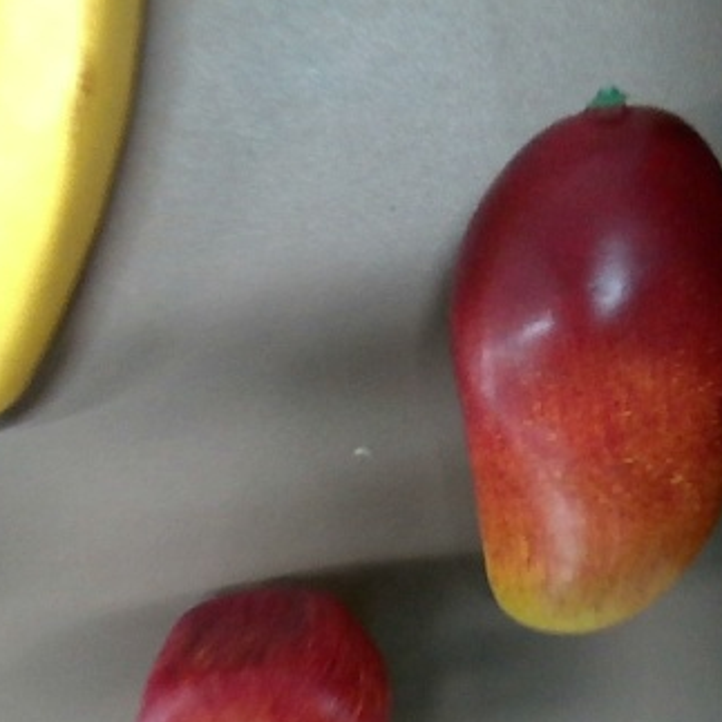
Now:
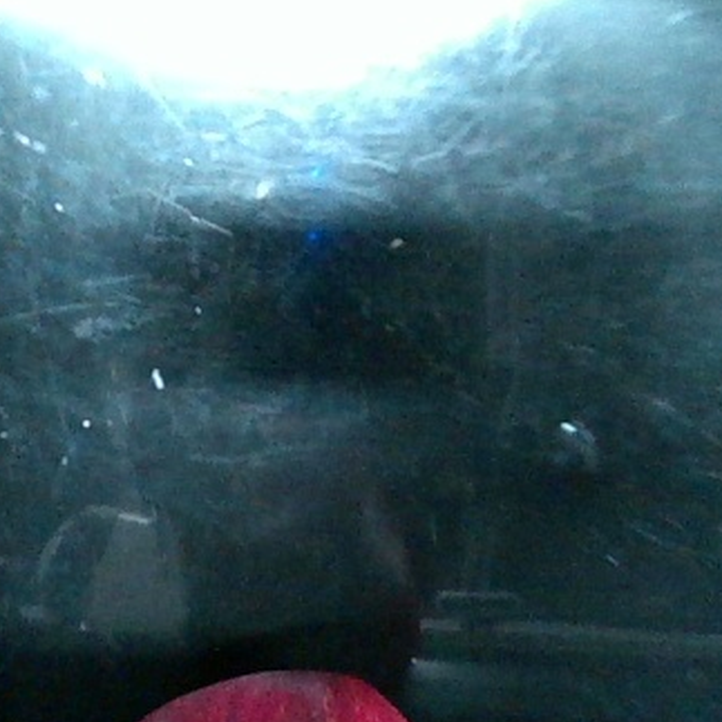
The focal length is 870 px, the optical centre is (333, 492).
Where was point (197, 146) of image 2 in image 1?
out of view
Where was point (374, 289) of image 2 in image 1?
out of view
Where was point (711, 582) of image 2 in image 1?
out of view
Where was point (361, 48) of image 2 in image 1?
out of view
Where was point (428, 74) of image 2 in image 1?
out of view
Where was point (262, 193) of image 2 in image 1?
out of view
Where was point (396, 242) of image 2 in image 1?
out of view
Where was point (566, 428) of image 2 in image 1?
out of view
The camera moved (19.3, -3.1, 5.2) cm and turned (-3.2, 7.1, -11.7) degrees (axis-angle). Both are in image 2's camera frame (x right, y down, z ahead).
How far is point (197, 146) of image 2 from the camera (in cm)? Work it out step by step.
Same point in image 1: out of view, so can't triangulate
Estimated depth ≈ 15.1 cm
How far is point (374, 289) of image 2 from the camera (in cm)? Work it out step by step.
Same point in image 1: out of view, so can't triangulate
Estimated depth ≈ 16.0 cm
